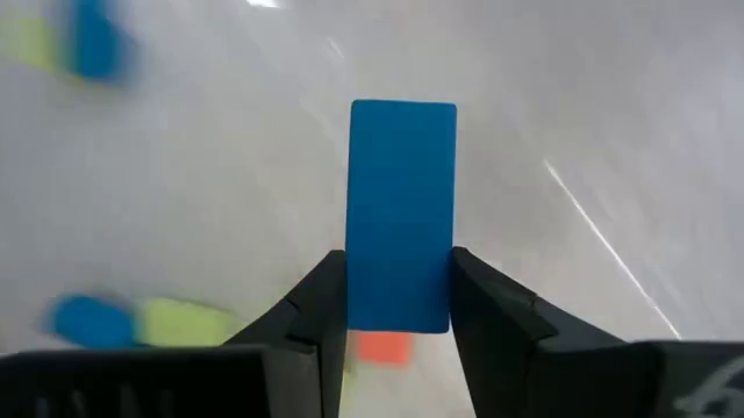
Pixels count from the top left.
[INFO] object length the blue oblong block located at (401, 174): 6.4 cm
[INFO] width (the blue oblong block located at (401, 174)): 3.0 cm
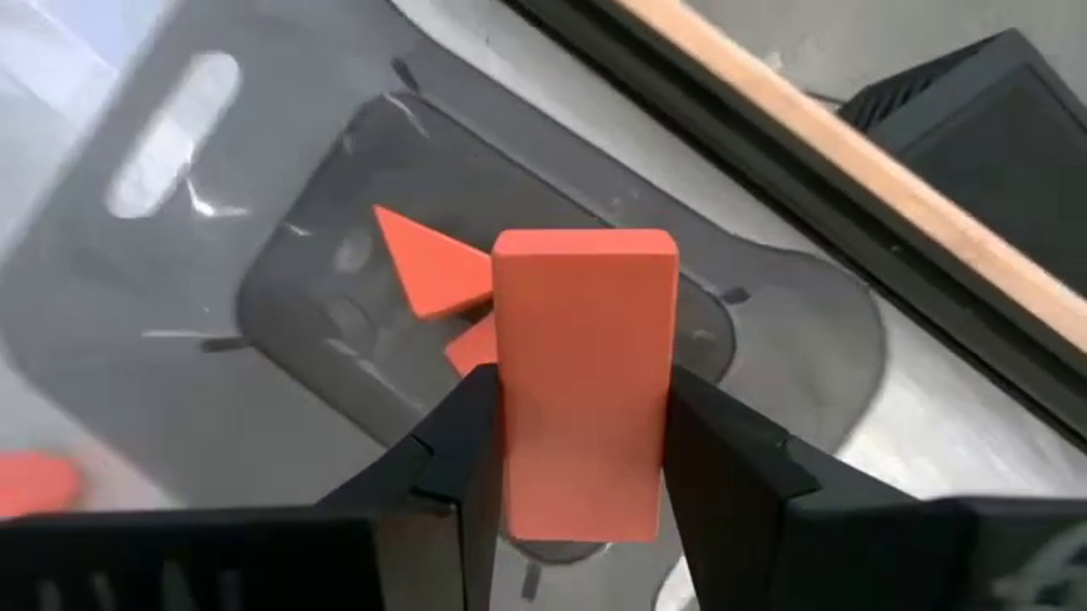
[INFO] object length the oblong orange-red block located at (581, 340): 5.8 cm
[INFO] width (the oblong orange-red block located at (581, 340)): 2.8 cm
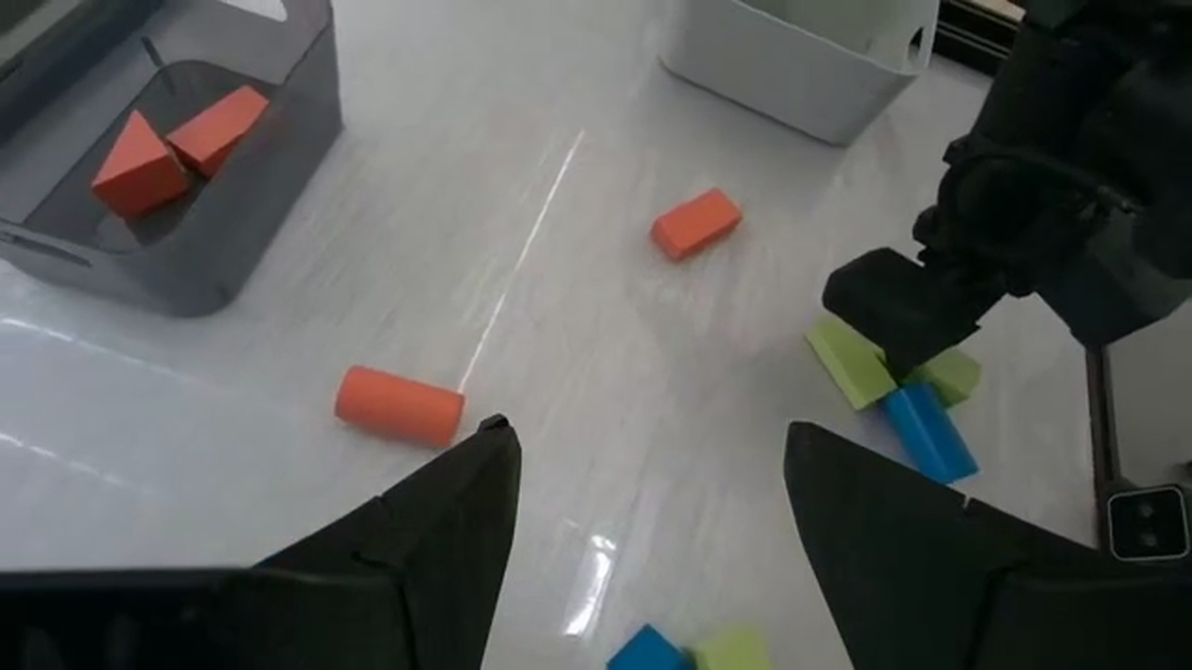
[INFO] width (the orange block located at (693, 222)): 3.5 cm
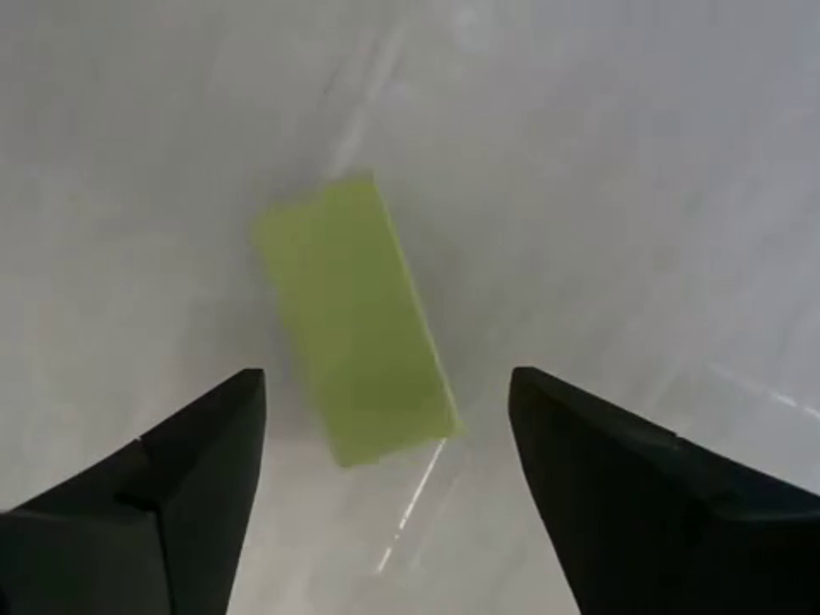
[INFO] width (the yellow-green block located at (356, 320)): 2.9 cm
